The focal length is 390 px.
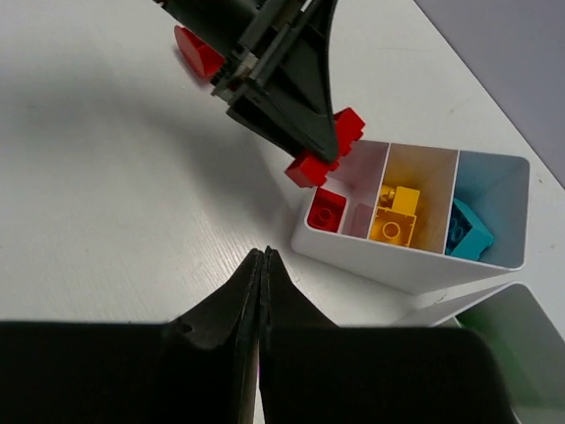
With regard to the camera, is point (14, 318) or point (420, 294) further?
point (420, 294)

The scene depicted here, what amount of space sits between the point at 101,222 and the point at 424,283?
0.298 metres

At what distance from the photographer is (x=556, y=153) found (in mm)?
452

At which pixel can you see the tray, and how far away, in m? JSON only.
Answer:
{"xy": [359, 253], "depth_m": 0.322}

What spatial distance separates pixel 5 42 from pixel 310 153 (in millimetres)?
364

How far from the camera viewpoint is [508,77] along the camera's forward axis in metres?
0.464

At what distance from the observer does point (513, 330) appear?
0.278 m

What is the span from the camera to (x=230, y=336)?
6.8 cm

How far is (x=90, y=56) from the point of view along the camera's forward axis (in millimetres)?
415

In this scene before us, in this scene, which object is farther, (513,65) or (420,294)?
(513,65)

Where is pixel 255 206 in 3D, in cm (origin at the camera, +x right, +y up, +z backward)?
(-2.7, 0.5, -38.6)

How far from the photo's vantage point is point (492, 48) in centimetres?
46.6

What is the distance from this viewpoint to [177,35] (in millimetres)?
417

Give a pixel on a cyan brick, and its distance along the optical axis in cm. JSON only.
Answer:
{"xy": [468, 228], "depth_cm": 31.0}

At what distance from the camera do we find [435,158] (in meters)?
0.326

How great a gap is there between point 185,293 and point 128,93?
0.222 meters

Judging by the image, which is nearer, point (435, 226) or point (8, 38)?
point (435, 226)

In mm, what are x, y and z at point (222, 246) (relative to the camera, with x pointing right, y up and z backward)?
(-57, -32, -367)

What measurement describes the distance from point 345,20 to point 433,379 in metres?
0.538
